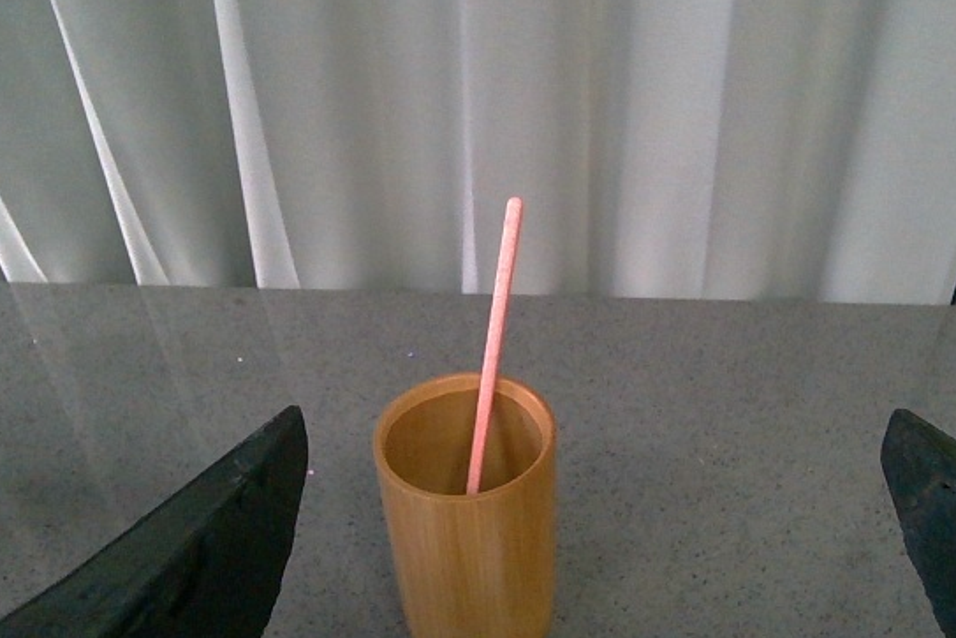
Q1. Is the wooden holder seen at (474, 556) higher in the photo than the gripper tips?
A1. no

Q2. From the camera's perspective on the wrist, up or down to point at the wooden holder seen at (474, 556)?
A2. down

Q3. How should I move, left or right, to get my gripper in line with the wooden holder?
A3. left

